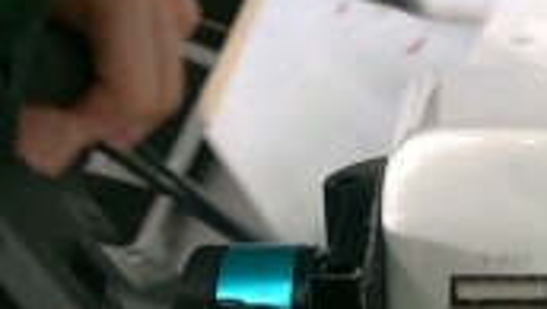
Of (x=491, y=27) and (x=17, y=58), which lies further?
(x=491, y=27)

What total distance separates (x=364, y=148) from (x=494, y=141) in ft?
1.011

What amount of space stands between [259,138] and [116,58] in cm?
29.6

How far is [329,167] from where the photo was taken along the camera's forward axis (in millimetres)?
415

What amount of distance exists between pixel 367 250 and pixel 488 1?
0.285 m

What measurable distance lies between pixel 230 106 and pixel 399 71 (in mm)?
205

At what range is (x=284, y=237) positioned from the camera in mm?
438

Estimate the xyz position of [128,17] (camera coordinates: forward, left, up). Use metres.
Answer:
(0.210, 0.039, 0.038)

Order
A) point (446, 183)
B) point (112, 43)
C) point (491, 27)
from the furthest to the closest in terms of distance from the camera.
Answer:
point (491, 27) → point (112, 43) → point (446, 183)

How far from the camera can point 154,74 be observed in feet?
0.715

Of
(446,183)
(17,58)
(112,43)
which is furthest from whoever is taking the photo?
(112,43)

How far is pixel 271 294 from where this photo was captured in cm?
8.9

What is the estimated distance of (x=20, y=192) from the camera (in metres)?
0.156

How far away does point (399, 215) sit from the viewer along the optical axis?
88 mm

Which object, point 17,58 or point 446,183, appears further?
point 17,58

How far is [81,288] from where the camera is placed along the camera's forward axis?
0.478ft

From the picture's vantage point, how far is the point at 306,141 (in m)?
0.449

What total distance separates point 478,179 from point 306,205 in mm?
343

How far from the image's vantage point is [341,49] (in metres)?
0.445

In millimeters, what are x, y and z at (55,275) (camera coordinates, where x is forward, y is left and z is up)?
(145, 41, -24)

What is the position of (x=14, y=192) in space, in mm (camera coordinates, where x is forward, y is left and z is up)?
(156, 52, -8)

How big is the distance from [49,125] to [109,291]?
7.8 centimetres
